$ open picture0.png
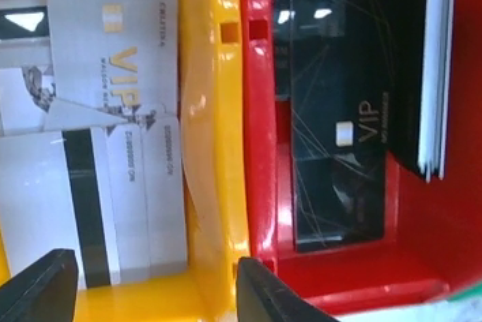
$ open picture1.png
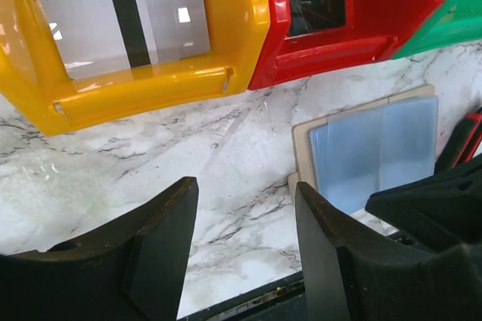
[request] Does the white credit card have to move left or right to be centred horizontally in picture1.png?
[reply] right
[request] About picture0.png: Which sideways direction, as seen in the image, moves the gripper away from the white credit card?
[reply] right
